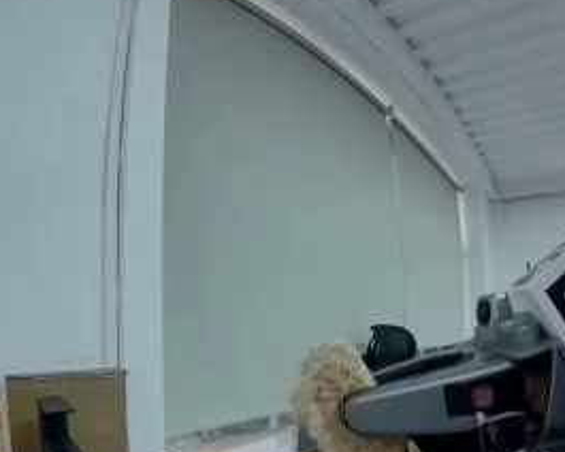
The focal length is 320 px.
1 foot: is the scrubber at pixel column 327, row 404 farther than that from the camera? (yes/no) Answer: No.
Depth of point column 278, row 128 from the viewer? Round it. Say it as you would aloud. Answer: Five feet.
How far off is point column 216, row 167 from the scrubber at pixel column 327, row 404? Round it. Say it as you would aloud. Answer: Three feet.
